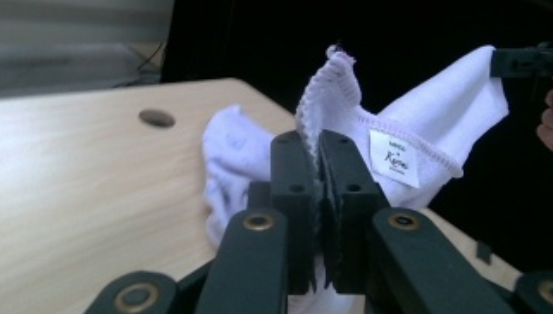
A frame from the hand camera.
Operator: Tell me: the surface at x=192, y=249 or the surface at x=18, y=28, which is nearer the camera?
Robot: Going with the surface at x=192, y=249.
Operator: Could you work out the distance between the surface at x=119, y=157 and the surface at x=69, y=81? (Unit: cm)
Robot: roughly 151.9 cm
Operator: Measure how far the surface at x=169, y=225 and the surface at x=2, y=133 are from each other. (Unit: cm)
Robot: Straight line: 20.0 cm.
Operator: Kindly provide the distance between the surface at x=18, y=28 and the surface at x=152, y=61. (Unit: cm)
Robot: It comes to 79.4 cm.
Operator: what is distance of the surface at x=152, y=61 to the camera
(Unit: cm)
Robot: That's 204.8 cm.
Operator: Can you tell how far the surface at x=69, y=81 is from the camera? (Unit: cm)
Robot: Somewhere near 167.4 cm.
